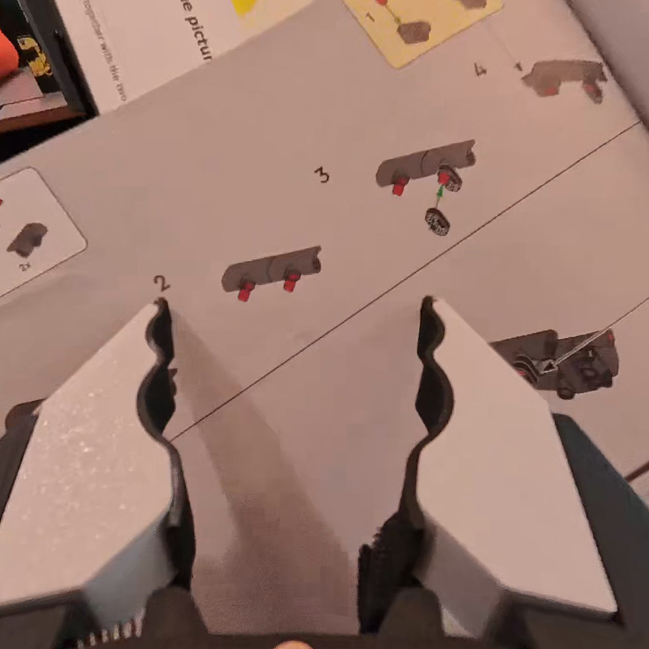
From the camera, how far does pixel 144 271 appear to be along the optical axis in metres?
0.145

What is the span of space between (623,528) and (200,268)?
12.4 centimetres

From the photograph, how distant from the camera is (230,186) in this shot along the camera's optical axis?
15.4cm

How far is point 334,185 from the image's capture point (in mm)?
159

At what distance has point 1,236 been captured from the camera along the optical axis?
0.140 m

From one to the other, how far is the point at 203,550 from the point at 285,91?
0.500 feet

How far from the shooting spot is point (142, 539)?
64 mm

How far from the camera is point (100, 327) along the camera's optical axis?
0.141 m

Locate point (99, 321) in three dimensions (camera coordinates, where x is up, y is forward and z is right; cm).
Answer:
(0.1, 14.1, -7.1)

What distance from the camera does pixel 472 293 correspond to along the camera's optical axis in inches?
6.34

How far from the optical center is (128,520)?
2.59 inches

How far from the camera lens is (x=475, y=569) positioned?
0.063m

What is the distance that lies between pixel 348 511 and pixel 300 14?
17.0 cm

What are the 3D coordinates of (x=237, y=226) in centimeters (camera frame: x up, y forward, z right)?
(3.1, 15.2, -2.9)

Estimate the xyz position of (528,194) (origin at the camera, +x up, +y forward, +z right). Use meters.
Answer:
(0.045, 0.170, 0.069)
